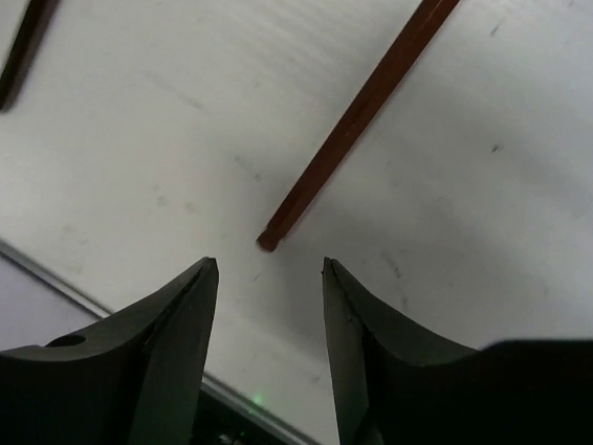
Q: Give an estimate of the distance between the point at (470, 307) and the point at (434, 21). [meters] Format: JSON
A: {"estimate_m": 0.124}
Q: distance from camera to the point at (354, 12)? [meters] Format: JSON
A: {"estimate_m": 0.147}
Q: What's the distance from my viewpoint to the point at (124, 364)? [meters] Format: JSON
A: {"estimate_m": 0.066}
